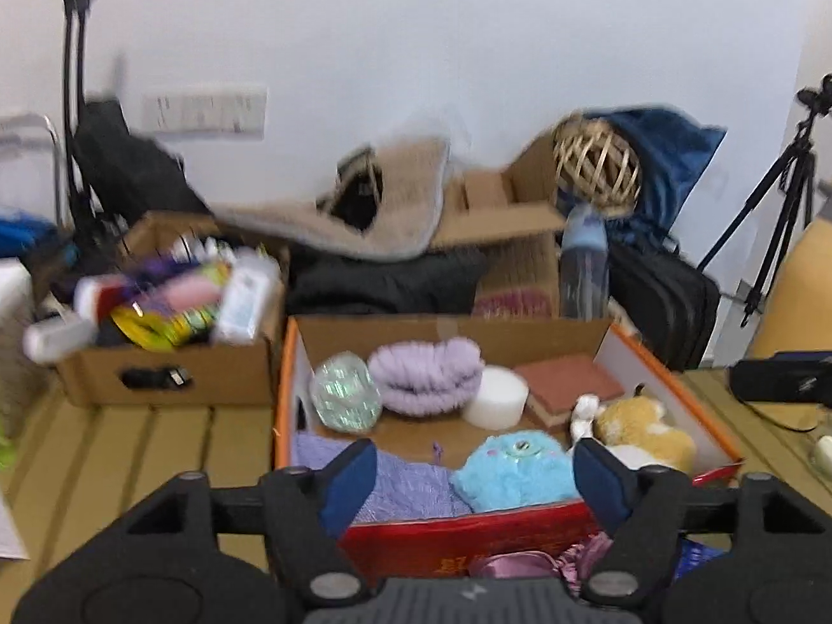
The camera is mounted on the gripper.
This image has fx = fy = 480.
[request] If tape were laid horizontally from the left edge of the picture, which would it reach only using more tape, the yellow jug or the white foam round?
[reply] The yellow jug.
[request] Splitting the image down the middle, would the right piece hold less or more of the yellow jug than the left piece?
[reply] More.
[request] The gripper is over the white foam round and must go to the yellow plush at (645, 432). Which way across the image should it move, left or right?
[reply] Right.
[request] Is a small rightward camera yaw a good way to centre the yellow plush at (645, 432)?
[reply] Yes.
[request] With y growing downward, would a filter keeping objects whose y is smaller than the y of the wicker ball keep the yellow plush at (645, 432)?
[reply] No.
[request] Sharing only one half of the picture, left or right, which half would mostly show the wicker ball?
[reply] Right.
